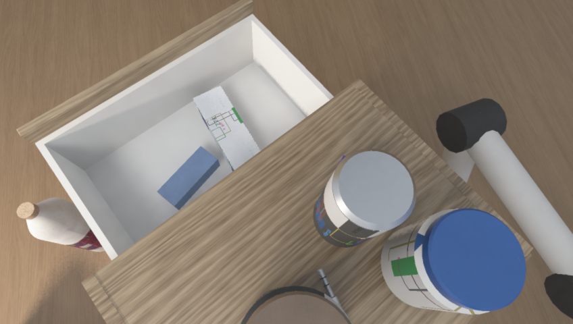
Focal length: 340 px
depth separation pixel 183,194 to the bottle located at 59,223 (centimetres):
19.2
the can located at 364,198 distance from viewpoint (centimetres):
25.6
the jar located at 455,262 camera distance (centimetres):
25.5
